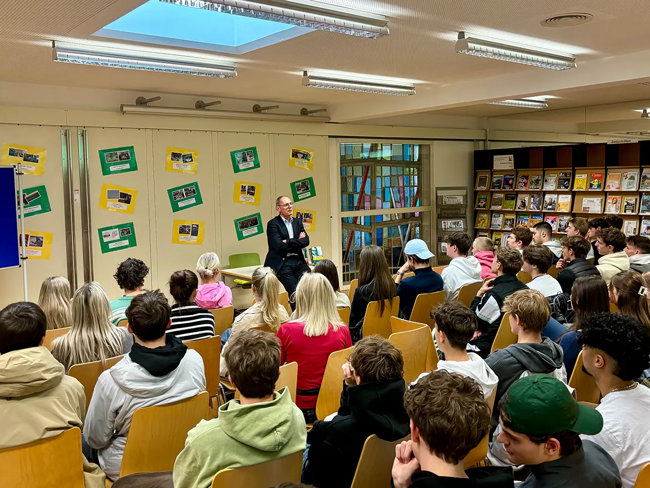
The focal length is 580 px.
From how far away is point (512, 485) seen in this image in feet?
5.50

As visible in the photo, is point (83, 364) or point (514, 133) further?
point (514, 133)

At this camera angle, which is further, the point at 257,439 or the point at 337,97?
the point at 337,97

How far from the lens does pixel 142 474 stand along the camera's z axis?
2.50m

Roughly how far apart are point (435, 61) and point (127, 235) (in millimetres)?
4358

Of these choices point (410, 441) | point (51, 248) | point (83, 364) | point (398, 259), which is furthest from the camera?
point (398, 259)

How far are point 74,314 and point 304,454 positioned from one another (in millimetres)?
1638

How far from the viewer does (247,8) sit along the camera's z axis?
3555 mm

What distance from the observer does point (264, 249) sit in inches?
342

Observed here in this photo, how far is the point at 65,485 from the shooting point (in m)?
2.38

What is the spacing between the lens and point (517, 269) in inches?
179

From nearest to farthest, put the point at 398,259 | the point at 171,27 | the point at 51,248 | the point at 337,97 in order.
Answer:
the point at 171,27 → the point at 51,248 → the point at 337,97 → the point at 398,259

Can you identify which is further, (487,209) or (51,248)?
(487,209)

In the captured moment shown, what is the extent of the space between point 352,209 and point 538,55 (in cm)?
510

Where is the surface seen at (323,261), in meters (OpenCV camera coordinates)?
(-0.01, 0.14, 4.88)

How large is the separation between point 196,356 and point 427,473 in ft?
5.19

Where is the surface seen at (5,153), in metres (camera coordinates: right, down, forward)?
(-3.59, -1.02, 6.56)

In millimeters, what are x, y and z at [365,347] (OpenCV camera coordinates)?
(163, 418, 2317)

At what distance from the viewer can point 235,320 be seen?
4.33 m

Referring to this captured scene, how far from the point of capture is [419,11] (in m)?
4.05

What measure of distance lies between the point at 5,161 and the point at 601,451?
6.71m

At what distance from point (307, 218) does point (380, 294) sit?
452 centimetres

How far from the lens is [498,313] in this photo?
13.7 feet
